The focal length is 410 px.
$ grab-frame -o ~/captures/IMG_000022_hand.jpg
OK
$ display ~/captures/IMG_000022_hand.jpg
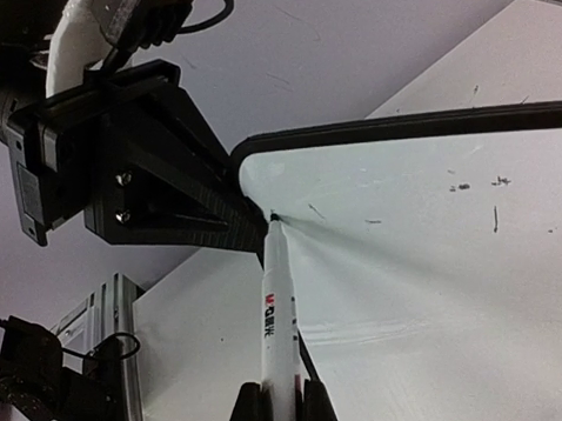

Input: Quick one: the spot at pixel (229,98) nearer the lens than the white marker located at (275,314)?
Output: No.
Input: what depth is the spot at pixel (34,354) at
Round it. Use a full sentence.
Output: Measured from the camera, the spot at pixel (34,354) is 32 centimeters away.
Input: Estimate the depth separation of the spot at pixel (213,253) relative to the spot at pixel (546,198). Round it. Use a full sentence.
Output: Relative to the camera, the spot at pixel (213,253) is deeper than the spot at pixel (546,198) by 42 centimeters.
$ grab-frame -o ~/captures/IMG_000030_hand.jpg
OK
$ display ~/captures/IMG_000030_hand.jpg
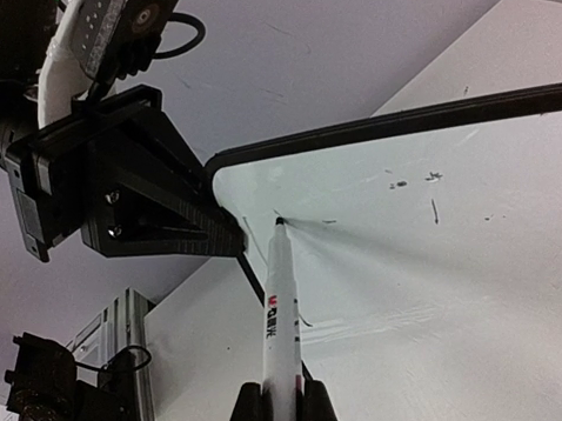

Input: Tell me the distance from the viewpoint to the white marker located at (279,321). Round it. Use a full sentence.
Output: Seen from the camera, the white marker located at (279,321) lies at a depth of 11 centimeters.
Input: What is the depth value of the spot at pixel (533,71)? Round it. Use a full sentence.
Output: The z-distance from the camera to the spot at pixel (533,71) is 36 centimeters.
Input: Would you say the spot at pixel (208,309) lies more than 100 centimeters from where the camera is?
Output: No.
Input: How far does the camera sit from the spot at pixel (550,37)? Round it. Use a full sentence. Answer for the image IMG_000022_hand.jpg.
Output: The spot at pixel (550,37) appears at a camera distance of 38 centimeters.
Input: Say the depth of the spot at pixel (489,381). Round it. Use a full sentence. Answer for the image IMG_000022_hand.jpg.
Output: The estimated depth of the spot at pixel (489,381) from the camera is 13 centimeters.
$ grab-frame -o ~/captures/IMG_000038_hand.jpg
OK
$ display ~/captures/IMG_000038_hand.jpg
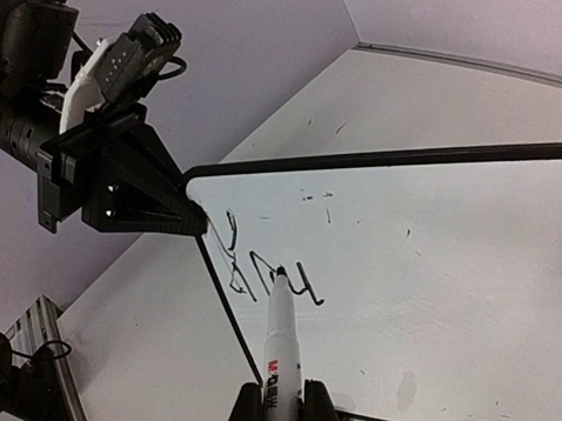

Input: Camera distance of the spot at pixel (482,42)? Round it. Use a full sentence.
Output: The distance between the lens and the spot at pixel (482,42) is 54 centimeters.
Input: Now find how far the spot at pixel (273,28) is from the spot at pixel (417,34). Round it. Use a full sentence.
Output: The distance from the spot at pixel (417,34) to the spot at pixel (273,28) is 25 centimeters.
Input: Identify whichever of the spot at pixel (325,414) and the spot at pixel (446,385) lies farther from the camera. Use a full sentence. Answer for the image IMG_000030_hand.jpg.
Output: Of the pair the spot at pixel (325,414) and the spot at pixel (446,385), the one farther out is the spot at pixel (446,385).
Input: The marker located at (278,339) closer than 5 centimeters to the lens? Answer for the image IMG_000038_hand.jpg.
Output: No.
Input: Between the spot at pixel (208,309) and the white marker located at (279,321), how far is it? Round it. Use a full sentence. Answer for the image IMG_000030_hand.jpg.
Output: The distance separating the white marker located at (279,321) and the spot at pixel (208,309) is roughly 38 centimeters.
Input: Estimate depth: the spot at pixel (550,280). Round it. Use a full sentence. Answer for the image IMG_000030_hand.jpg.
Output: The depth at the spot at pixel (550,280) is 9 centimeters.
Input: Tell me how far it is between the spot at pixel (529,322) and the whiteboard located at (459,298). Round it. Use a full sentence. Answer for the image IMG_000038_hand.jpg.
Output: The spot at pixel (529,322) and the whiteboard located at (459,298) are 4 centimeters apart.
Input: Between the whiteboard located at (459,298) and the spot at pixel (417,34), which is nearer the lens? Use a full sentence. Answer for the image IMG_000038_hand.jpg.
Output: Between the whiteboard located at (459,298) and the spot at pixel (417,34), the nearer to the camera turns out to be the whiteboard located at (459,298).
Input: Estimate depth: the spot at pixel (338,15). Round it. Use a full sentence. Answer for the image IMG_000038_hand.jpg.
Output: Relative to the camera, the spot at pixel (338,15) sits at a depth of 70 centimeters.
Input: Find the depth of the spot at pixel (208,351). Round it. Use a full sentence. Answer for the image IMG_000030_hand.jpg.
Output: Measured from the camera, the spot at pixel (208,351) is 43 centimeters away.
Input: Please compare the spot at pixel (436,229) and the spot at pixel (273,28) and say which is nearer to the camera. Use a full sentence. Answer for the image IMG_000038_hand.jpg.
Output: Between the spot at pixel (436,229) and the spot at pixel (273,28), the one that comes first in depth is the spot at pixel (436,229).
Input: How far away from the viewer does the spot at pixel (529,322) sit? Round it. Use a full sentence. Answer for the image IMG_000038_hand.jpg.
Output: The distance from the camera to the spot at pixel (529,322) is 18 centimeters.
